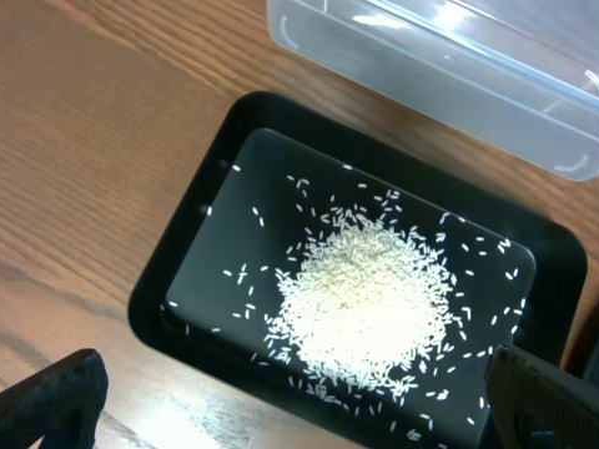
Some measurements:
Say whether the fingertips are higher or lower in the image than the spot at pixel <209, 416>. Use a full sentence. In the image, the fingertips appear higher than the spot at pixel <209, 416>.
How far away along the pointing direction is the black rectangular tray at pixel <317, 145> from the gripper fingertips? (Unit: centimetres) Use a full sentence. To be level with the black rectangular tray at pixel <317, 145>, the gripper must still advance 23.7cm.
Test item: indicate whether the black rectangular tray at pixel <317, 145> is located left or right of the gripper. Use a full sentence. In this image, the black rectangular tray at pixel <317, 145> sits on the gripper's right.
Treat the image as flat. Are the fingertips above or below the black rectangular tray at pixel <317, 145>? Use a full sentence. In the image, the fingertips are below the black rectangular tray at pixel <317, 145>.
